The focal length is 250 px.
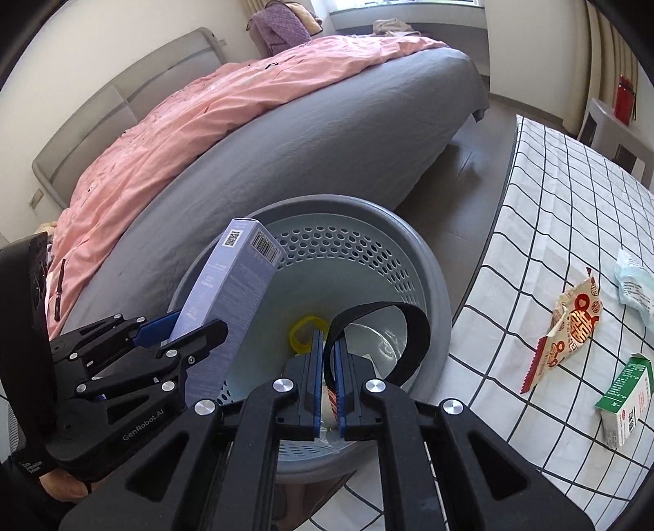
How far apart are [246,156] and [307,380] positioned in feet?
1.150

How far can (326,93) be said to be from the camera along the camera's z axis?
0.400 m

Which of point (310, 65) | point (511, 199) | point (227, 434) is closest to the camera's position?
point (227, 434)

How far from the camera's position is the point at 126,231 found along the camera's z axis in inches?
12.95

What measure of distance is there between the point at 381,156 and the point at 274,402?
47.4 centimetres

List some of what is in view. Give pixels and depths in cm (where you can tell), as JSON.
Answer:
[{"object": "checked table", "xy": [551, 195]}, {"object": "black strap", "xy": [413, 326], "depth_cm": 14.4}]

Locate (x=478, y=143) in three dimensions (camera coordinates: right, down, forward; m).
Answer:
(0.748, -0.649, 0.959)

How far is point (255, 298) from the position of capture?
0.604ft

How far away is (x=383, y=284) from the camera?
28.5 centimetres

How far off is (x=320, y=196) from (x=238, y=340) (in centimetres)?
16.3

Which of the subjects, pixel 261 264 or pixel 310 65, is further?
pixel 310 65

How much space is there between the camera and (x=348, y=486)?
0.121 metres

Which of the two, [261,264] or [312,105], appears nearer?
[261,264]

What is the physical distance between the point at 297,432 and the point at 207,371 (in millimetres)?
120

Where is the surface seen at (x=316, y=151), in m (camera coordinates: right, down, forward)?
(-0.017, -0.185, 0.349)

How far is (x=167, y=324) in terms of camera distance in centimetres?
15.4

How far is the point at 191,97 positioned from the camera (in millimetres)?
1148

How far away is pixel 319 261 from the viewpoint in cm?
32.3
